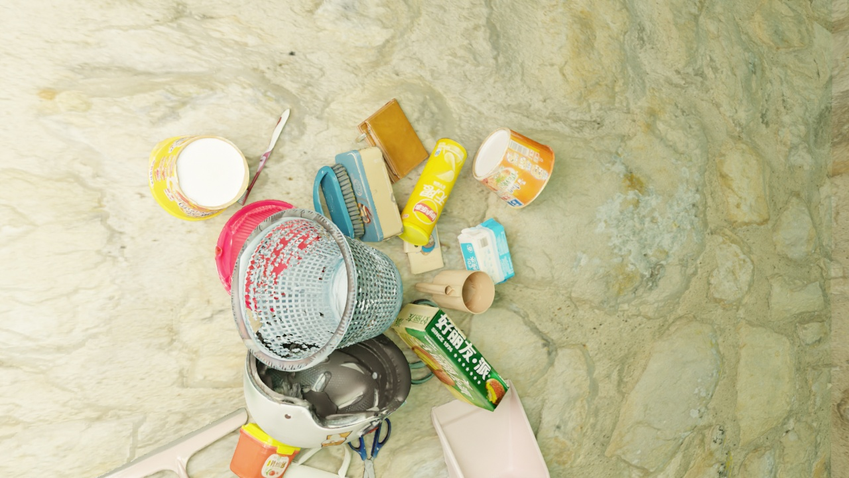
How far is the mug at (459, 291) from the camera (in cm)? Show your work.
Edge pixels: (415, 287), (495, 294)
Actual size parallel to the image plane ≈ 15.8 cm
Size in the image = √((495 − 415)² + (294 − 287)²) = 80 px
Focal length ≈ 610 px
Distance from the camera = focal length × actual size ÷ size in the image = 610 × 15.8 ÷ 80 = 120.5 cm
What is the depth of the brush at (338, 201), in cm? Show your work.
Edge pixels: (335, 163), (358, 239)
Actual size parallel to the image plane ≈ 13.9 cm
Size in the image = √((358 − 335)² + (239 − 163)²) = 79 px
Distance from the camera = focal length × actual size ÷ size in the image = 610 × 13.9 ÷ 79 = 107.3 cm
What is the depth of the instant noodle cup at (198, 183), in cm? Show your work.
Edge pixels: (148, 178), (249, 178)
Actual size parallel to the image plane ≈ 15.3 cm
Size in the image = 249 − 148 = 101 px
Distance from the camera = focal length × actual size ÷ size in the image = 610 × 15.3 ÷ 101 = 92.4 cm
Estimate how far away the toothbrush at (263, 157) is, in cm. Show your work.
Edge pixels: (288, 108), (242, 205)
Actual size parallel to the image plane ≈ 18.0 cm
Size in the image = √((288 − 242)² + (205 − 108)²) = 107 px
Distance from the camera = focal length × actual size ÷ size in the image = 610 × 18.0 ÷ 107 = 102.6 cm
